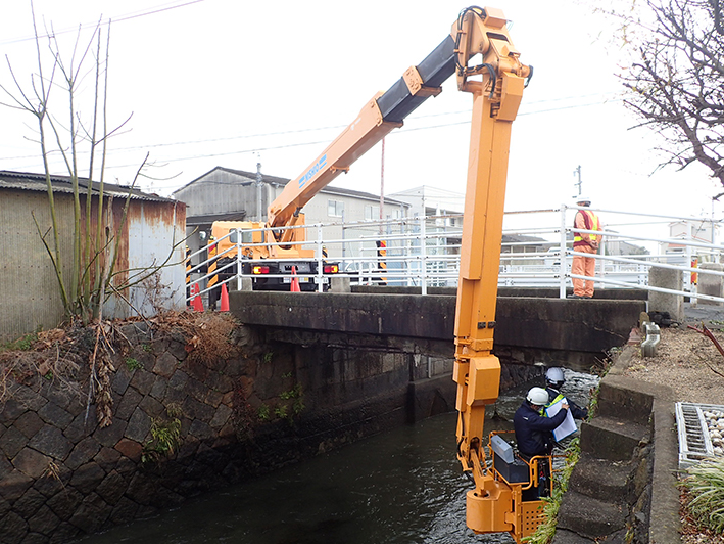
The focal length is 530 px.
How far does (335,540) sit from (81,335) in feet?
15.7

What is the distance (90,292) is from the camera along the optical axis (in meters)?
8.76

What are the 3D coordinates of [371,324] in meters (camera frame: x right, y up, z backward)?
(0.14, -0.80, -8.12)

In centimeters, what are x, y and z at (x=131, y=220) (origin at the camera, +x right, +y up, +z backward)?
(-422, 94, -986)

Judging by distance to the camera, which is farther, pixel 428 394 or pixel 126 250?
pixel 428 394

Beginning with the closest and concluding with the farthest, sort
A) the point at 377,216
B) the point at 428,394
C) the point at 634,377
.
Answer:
the point at 634,377, the point at 428,394, the point at 377,216

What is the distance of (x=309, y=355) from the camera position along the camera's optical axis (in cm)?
1117

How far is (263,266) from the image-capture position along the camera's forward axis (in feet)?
39.5

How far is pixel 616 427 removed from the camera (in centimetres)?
413

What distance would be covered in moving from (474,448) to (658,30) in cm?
557

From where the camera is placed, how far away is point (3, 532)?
6.80m

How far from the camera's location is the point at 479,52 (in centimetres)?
580

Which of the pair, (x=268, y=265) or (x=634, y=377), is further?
(x=268, y=265)

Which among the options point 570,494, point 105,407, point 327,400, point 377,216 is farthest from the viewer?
point 377,216

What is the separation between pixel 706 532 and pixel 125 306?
9199 mm

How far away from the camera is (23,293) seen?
8.52 m

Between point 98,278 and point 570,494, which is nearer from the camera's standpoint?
point 570,494

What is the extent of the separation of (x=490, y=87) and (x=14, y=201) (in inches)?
292

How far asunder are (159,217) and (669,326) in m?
8.80

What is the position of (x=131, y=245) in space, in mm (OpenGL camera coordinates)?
(-4198, 475, -9812)

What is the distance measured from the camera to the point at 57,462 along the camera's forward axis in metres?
7.32

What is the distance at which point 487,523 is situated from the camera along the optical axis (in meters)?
5.26

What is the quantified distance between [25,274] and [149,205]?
2441 millimetres
